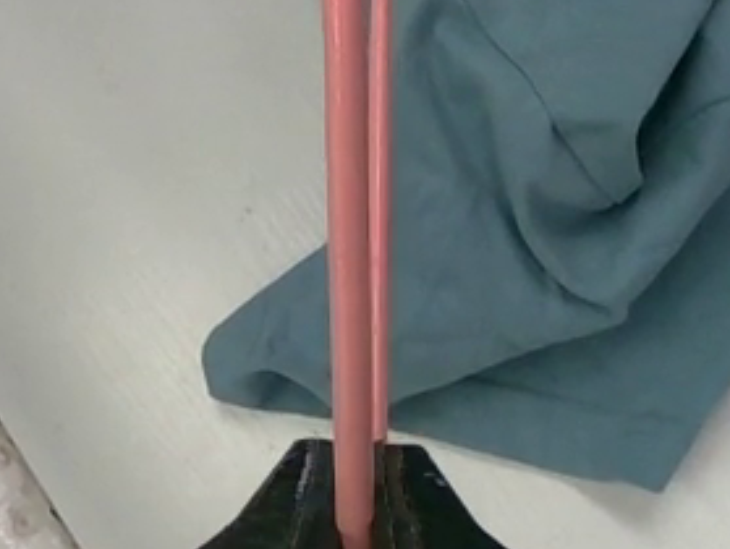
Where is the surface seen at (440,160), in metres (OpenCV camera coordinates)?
(0.024, -0.035, 0.324)

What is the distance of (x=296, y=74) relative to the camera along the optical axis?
0.375 metres

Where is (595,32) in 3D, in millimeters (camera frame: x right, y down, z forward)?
(69, -72, 313)

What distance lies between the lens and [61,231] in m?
0.384

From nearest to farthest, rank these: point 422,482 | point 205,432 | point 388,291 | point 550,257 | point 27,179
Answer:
point 422,482 < point 550,257 < point 388,291 < point 205,432 < point 27,179

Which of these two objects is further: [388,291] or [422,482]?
[388,291]

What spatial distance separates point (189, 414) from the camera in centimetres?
36.1

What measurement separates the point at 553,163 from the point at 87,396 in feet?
0.606

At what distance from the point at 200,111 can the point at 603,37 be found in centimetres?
14.8

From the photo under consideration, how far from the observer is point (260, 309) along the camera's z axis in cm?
35.6

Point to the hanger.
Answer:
(349, 90)

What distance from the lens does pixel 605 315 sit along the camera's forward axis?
0.292 m

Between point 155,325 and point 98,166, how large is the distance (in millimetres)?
66

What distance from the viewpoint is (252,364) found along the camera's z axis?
34.8cm

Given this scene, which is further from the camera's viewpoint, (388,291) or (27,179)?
(27,179)

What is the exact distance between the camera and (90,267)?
14.94 inches

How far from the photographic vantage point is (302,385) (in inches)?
13.47

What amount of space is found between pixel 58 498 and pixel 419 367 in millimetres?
146
